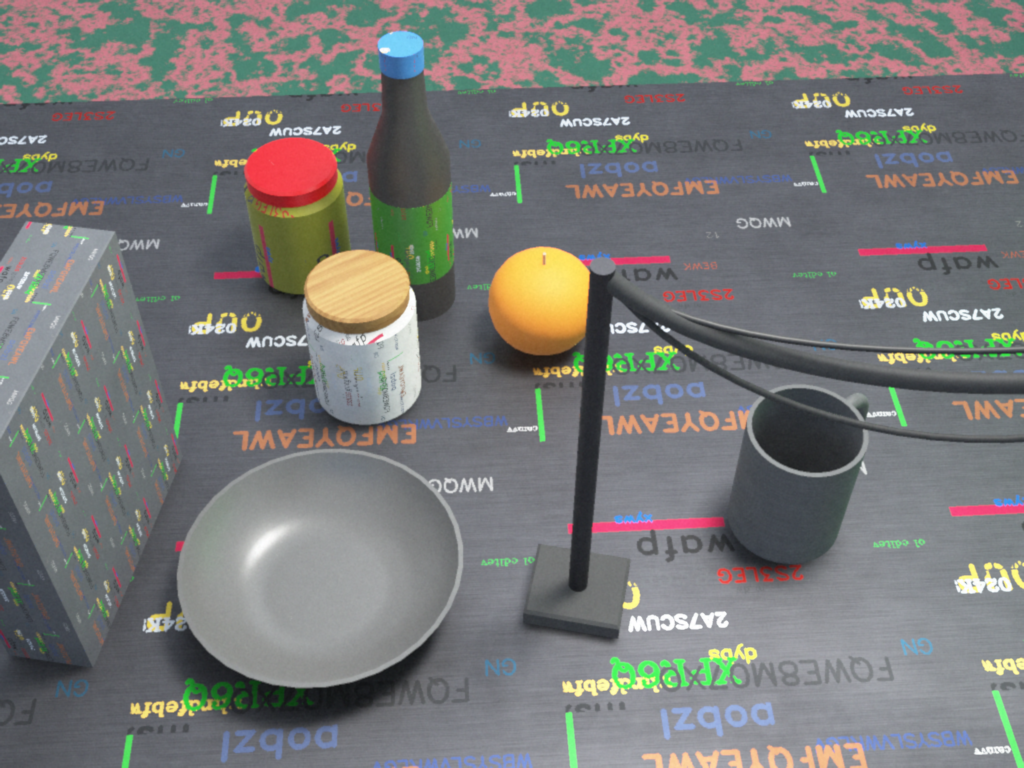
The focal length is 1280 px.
sensor-to-bottle seen at (412, 179) distance (m)	0.895
farther one between the jar seen at (362, 336) and the box seen at (74, 441)	jar
the point at (9, 68) to the box seen at (74, 441) straight line (m)	1.783
depth difference (the mug seen at (786, 497) farther than the point at (35, 478)) (m)	0.112
